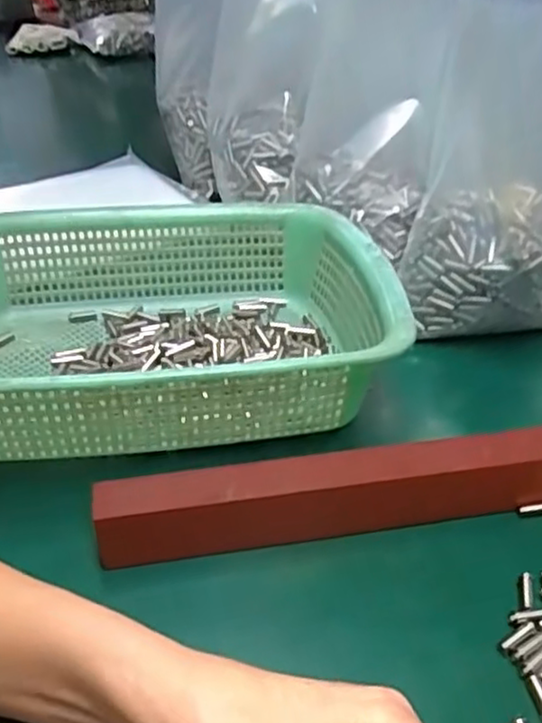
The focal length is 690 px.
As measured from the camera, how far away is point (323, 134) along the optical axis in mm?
624

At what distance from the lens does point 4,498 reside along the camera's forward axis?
0.480 m

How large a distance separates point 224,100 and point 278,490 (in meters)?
0.512

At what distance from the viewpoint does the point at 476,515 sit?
1.227 feet

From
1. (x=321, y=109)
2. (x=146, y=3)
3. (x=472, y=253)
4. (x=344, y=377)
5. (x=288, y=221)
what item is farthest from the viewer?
(x=146, y=3)

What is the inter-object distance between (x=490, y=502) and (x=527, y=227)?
0.217 meters

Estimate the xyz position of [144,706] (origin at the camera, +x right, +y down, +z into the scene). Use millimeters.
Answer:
(-40, 109, 204)

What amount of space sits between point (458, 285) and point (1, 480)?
34.9cm

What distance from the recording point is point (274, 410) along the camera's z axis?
1.309ft

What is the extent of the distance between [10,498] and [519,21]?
1.550ft

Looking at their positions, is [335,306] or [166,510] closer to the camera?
[166,510]

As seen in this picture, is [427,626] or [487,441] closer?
[427,626]

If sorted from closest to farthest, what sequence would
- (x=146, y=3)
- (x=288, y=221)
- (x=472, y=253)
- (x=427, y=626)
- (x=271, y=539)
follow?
(x=427, y=626)
(x=271, y=539)
(x=472, y=253)
(x=288, y=221)
(x=146, y=3)

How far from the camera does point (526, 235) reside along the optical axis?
490mm

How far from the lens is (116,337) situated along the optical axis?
52.2 centimetres

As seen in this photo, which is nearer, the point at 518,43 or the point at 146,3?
the point at 518,43

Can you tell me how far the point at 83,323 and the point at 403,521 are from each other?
294 millimetres

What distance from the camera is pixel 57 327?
53.2 cm

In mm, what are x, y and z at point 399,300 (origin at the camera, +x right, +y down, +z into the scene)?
(78, -34, 421)

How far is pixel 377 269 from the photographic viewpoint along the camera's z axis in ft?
1.516

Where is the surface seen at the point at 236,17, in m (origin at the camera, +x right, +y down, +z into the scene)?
(-0.031, -0.316, 0.700)

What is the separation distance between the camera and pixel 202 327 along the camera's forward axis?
49.9cm

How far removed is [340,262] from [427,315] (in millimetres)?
76
